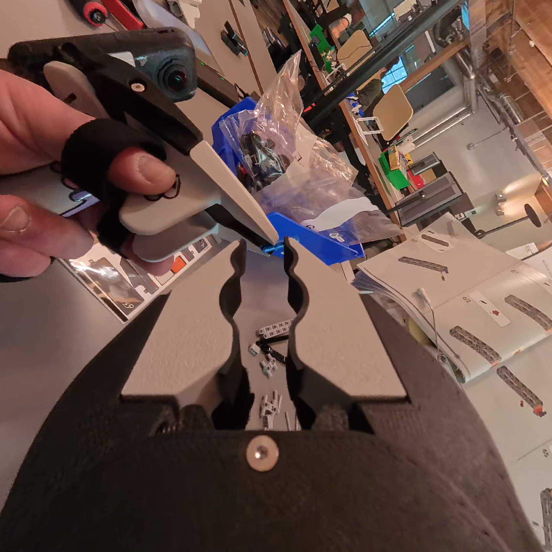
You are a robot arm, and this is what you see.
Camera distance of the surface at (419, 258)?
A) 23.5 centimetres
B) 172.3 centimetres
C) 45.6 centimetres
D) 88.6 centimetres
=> C
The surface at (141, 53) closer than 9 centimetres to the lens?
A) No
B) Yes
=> A
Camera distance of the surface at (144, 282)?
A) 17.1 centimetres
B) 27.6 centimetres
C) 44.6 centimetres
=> B
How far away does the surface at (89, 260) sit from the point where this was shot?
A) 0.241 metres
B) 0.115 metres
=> A
